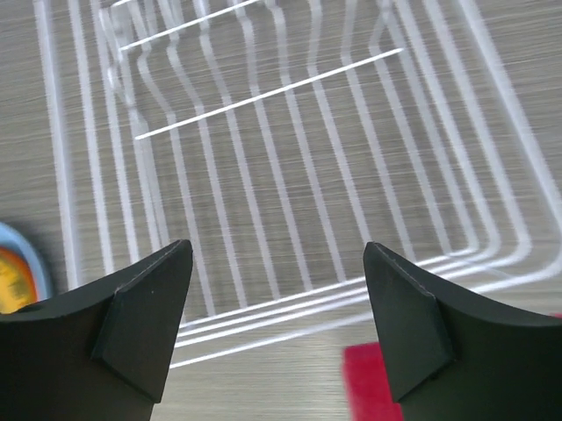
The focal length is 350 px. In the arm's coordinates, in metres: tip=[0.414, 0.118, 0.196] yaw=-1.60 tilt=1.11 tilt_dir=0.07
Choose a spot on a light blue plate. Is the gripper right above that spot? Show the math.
Light blue plate: at (12, 240)
Going straight down, the gripper lands at: (318, 270)
Error right in the picture ≈ -0.314 m
Error up in the picture ≈ 0.031 m
Picture right, in the arm's axes = (cos(yaw), sin(yaw)) = (cos(-1.60), sin(-1.60)) = (-0.029, -1.000)
Picture up, in the arm's axes = (-sin(yaw), cos(yaw)) = (1.000, -0.029)
Move = error right × picture right + error up × picture up = -0.314 × (-0.029, -1.000) + 0.031 × (1.000, -0.029) = (0.040, 0.313) m
Target = tip + move = (0.414, 0.118) + (0.040, 0.313) = (0.454, 0.431) m
Length of the move = √(0.040² + 0.313²) = 0.316 m
Lined up (within 0.02 m)? 0.316 ≥ 0.02, so no
